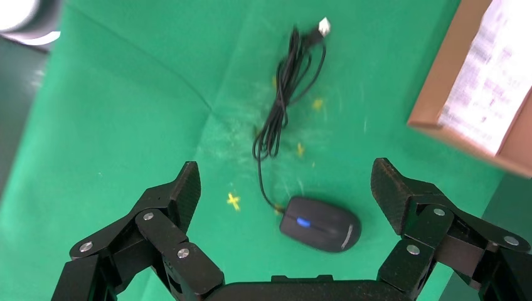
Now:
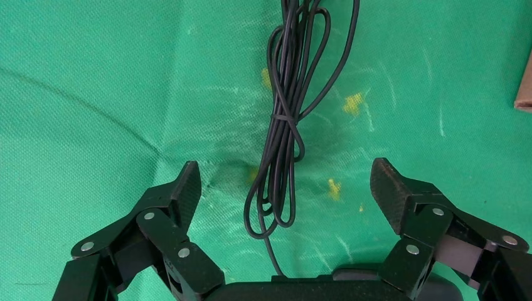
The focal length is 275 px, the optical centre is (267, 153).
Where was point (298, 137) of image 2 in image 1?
[286, 114]
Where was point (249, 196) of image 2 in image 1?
[255, 141]
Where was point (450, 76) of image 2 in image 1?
[373, 99]
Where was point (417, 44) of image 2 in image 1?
[357, 78]
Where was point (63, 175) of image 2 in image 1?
[161, 111]
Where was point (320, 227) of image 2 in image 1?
[289, 170]
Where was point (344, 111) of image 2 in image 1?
[312, 107]
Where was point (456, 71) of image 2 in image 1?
[377, 97]
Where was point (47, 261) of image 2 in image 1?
[141, 157]
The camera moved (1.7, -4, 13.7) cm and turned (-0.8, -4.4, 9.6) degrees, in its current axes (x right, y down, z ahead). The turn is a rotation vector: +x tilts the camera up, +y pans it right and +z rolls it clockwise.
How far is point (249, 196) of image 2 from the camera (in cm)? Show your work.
Match in image 1: (255, 141)
Lens distortion: small
With the camera's turn undone = (255, 141) rotated by (0.8, 4.4, -9.6) degrees = (274, 138)
Parallax in y = 138 − 196 = -58 px
Pixels from centre = 138 − 153 = -15 px
Depth = (focal length × move down − pixels from centre × move ahead) / parallax = (275 × (-4) − (-15) × 13.7) / (-58) = (-1100 − (-205.5)) / (-58) = -894.5 / (-58) = 15.4 cm
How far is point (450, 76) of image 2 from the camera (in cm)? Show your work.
Match in image 1: (373, 99)
Lens distortion: small
With the camera's turn undone = (373, 99) rotated by (0.8, 4.4, -9.6) degrees = (387, 74)
Parallax in x = 387 − 450 = -63 px
Pixels from centre = 387 − 267 = 120 px
Depth = (focal length × move right − pixels from centre × move ahead) / parallax = (275 × 1.7 − 120 × 13.7) / (-63) = (467.5 − 1644) / (-63) = -1176.5 / (-63) = 18.7 cm
